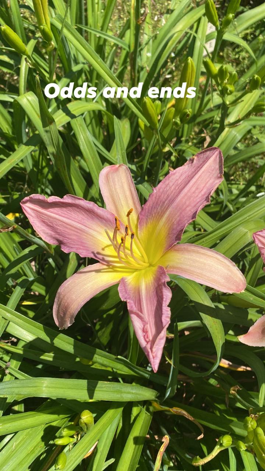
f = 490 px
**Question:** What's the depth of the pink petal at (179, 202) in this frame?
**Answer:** I'd estimate 27.7 centimeters.

